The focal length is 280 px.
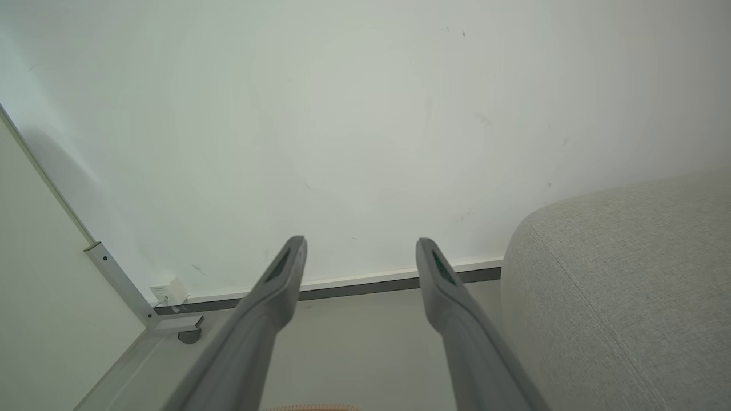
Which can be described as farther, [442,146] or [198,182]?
[198,182]

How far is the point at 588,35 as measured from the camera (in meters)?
0.467

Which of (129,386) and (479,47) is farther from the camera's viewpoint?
(129,386)

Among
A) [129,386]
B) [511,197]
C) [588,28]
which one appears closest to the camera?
[588,28]

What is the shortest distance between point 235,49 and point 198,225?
19.17 inches

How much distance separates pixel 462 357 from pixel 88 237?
102.5 centimetres

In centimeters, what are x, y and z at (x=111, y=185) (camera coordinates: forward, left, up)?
(78.1, 72.4, 12.3)

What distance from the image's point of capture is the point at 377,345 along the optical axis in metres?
0.682

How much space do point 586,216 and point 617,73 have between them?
357 millimetres

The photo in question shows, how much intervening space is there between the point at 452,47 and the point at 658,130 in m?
0.447

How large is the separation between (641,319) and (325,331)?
67.3 centimetres

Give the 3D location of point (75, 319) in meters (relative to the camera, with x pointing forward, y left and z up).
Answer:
(0.667, 0.722, -0.232)

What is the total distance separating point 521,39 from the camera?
0.488 m

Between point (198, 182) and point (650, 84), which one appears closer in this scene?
point (650, 84)

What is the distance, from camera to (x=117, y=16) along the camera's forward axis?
1.832 ft

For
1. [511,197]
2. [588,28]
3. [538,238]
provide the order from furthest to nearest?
[511,197]
[588,28]
[538,238]

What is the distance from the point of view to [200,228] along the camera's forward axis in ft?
2.663

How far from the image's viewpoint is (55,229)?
0.661 m

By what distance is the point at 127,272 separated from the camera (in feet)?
3.133

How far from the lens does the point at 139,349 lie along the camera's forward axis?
0.822 meters

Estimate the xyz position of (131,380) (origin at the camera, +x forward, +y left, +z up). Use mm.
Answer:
(784, 677, -446)

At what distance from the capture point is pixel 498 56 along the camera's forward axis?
0.507 meters

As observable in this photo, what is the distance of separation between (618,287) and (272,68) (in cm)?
66.3
